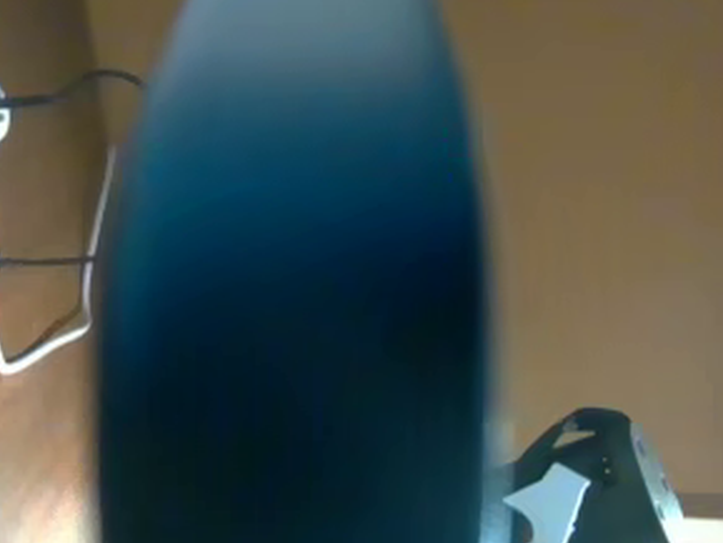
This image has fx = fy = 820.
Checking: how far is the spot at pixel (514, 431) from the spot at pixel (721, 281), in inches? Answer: Roughly 11.8 inches in a straight line.
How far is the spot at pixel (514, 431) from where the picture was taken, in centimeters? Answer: 101.5 centimeters.
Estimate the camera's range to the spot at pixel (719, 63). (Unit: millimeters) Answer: Looks like 889 millimeters.
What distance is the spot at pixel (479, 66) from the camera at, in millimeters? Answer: The depth is 903 millimeters.
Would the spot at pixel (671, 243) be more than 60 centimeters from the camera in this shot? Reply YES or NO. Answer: YES
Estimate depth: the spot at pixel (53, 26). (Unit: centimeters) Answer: Somewhere near 82.1 centimeters.
